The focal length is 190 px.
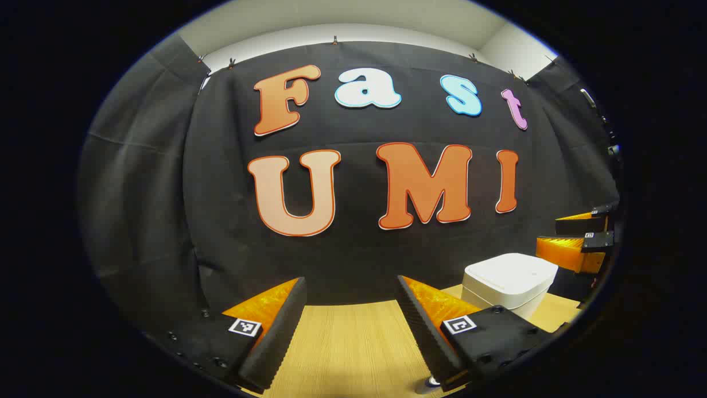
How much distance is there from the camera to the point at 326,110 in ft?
1.769

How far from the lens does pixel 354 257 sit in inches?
21.36

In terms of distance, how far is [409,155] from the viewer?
20.87 inches

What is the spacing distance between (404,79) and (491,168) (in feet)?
1.650

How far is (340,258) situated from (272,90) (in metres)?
0.736

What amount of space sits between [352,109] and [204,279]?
35.35 inches

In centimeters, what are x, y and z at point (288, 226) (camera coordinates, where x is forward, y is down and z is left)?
(53.3, 9.6, 19.8)

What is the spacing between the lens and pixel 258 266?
0.532 meters

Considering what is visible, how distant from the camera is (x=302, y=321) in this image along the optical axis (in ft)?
1.526

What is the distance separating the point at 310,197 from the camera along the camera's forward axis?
536mm

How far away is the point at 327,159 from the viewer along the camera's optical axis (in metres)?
0.531

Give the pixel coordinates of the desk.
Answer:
(348, 346)

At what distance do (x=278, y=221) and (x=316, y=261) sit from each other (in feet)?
0.606

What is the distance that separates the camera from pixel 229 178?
1.758 ft

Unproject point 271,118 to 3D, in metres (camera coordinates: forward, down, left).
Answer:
(0.544, -0.326, 0.288)
